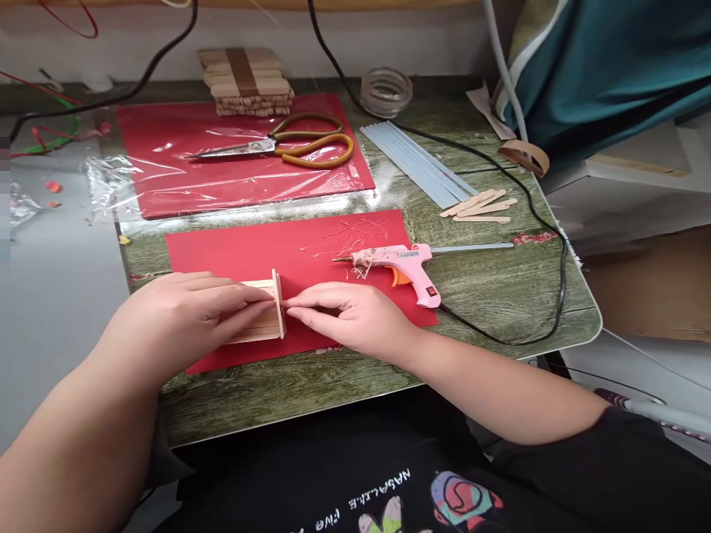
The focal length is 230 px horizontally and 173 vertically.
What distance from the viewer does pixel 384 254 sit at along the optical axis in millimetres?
287

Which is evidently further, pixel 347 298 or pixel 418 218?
pixel 418 218

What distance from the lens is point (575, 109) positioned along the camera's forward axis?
39.1cm

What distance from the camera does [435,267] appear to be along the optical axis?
1.058 feet

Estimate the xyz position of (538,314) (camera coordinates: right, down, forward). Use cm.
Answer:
(25.4, 9.0, 33.6)

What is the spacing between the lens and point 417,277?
293 mm

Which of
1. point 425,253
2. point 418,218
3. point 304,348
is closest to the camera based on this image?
point 304,348

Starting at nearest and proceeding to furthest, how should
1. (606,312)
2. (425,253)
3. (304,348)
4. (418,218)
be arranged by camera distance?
(304,348), (425,253), (418,218), (606,312)

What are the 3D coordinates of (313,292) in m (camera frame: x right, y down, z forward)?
(-0.043, 0.035, 0.239)

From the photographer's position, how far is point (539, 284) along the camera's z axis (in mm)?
349

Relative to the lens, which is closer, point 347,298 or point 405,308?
point 347,298

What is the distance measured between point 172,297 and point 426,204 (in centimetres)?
33.0

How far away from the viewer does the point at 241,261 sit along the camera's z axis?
275mm

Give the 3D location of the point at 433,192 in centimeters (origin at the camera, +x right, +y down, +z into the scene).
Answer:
(11.3, -14.2, 35.0)

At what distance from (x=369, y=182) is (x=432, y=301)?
0.227m

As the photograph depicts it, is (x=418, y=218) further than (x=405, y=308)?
Yes

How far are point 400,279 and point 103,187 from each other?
1.249 ft

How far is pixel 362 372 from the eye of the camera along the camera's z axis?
273 mm

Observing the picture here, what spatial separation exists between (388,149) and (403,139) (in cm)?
3.3

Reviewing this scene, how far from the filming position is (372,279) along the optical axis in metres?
0.303

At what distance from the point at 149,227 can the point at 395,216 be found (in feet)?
1.021

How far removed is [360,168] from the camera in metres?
0.334

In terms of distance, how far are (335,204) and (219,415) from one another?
0.353 meters
